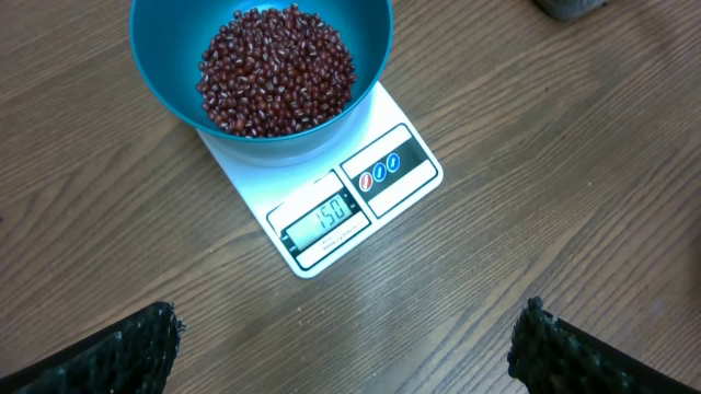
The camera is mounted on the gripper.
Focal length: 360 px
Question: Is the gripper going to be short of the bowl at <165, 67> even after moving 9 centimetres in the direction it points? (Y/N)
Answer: Y

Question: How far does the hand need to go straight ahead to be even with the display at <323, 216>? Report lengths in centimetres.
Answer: about 18.5 centimetres

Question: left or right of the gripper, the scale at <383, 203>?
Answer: right

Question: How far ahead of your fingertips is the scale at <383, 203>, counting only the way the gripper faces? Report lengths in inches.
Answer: about 7.7 inches

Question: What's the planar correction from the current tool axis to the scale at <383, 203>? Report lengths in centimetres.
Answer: right 2.7 centimetres, down 6.3 centimetres

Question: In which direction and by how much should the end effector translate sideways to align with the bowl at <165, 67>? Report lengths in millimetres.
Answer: left 129 millimetres

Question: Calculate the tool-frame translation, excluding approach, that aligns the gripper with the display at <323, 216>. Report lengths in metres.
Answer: left 0.023 metres, down 0.070 metres

